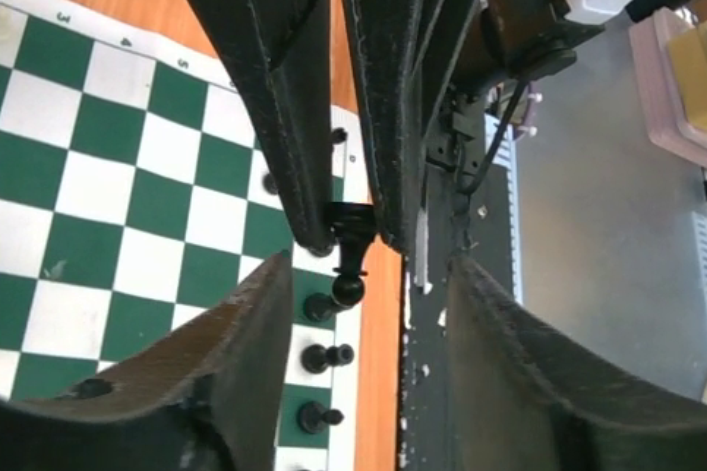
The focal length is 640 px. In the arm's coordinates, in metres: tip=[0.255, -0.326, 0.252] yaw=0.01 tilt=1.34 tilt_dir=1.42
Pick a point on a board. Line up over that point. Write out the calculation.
Board: pixel (107, 215)
Where the gripper would land: (369, 268)
Offset right in the picture ~ -0.017 m
Offset up in the picture ~ 0.082 m
Picture right, in the arm's axes = (cos(yaw), sin(yaw)) = (cos(0.01), sin(0.01)) = (1.000, 0.010)
Picture up, in the arm's axes = (-sin(yaw), cos(yaw)) = (-0.010, 1.000)
Move = offset right * picture right + offset up * picture up = -0.017 * (1.000, 0.010) + 0.082 * (-0.010, 1.000) = (-0.018, 0.082) m
Target = tip + move = (0.255, -0.326) + (-0.018, 0.082) = (0.237, -0.244) m
Distance to move = sqrt((-0.018)**2 + 0.082**2) = 0.084 m
Lined up to begin with (within 0.02 m)? 0.084 >= 0.02, so no
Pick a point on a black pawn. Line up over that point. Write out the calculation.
Black pawn: pixel (319, 356)
Where the gripper would land: (369, 268)
Offset right in the picture ~ 0.122 m, ignoring height (the point only appears left of the landing spot because of the viewpoint)
Offset up in the picture ~ 0.018 m, ignoring height (the point only appears below the landing spot because of the viewpoint)
Picture right, in the arm's axes = (cos(yaw), sin(yaw)) = (cos(0.01), sin(0.01)) = (1.000, 0.010)
Picture up, in the arm's axes = (-sin(yaw), cos(yaw)) = (-0.010, 1.000)
Move = offset right * picture right + offset up * picture up = 0.122 * (1.000, 0.010) + 0.018 * (-0.010, 1.000) = (0.122, 0.019) m
Target = tip + move = (0.255, -0.326) + (0.122, 0.019) = (0.377, -0.307) m
Distance to move = sqrt(0.122**2 + 0.019**2) = 0.123 m
Lined up to begin with (within 0.02 m)? 0.123 >= 0.02, so no
